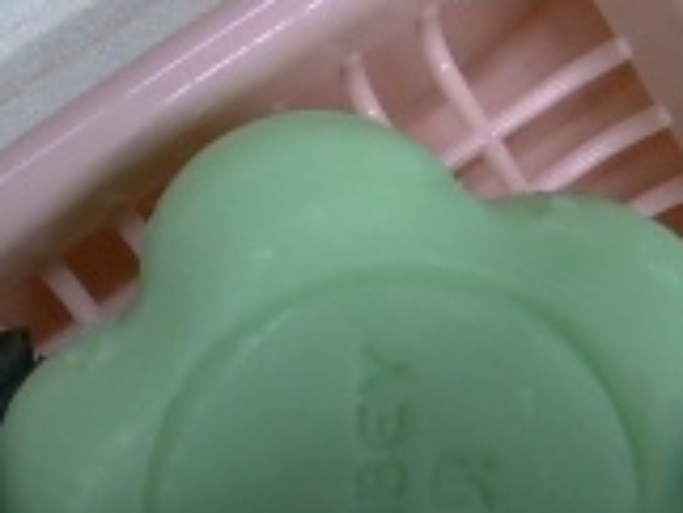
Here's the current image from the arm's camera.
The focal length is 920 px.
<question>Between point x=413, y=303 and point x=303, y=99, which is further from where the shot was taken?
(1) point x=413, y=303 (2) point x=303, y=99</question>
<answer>(2)</answer>
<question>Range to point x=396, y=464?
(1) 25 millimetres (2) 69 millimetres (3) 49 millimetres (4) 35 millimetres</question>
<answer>(2)</answer>
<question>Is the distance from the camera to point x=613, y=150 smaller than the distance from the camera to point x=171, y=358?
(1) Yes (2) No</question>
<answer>(2)</answer>
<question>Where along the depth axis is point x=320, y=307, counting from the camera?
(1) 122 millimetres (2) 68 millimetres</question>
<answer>(2)</answer>
